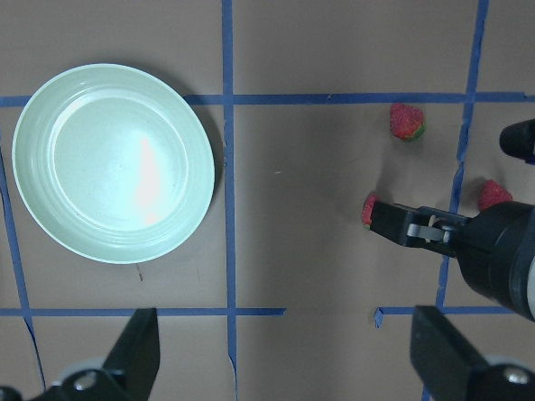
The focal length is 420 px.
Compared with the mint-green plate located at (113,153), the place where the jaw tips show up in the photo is lower.
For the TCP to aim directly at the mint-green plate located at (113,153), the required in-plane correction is 16.0 cm to the left and 4.4 cm up.
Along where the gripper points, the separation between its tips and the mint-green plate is 27.9 cm.
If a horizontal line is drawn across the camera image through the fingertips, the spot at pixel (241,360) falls below it.
